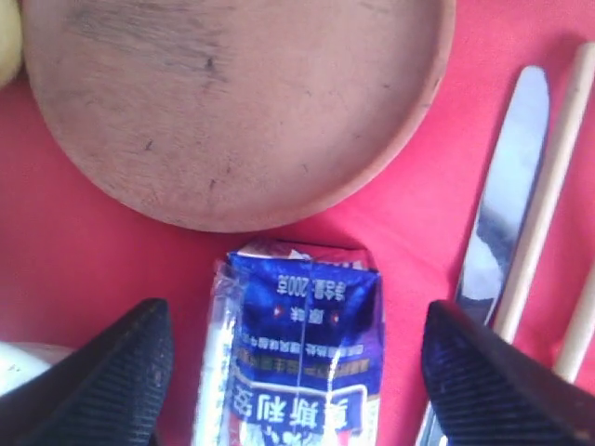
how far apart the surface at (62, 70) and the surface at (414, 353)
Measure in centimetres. Roughly 16.5 centimetres in a straight line.
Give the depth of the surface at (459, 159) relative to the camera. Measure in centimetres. Somewhere near 16.0 centimetres.
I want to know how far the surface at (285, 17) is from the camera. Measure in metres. Roughly 0.163 metres.
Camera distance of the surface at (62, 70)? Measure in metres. Somewhere near 0.172 metres.
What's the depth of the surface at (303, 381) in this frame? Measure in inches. Estimated at 4.8 inches.
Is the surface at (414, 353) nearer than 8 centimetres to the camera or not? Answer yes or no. no
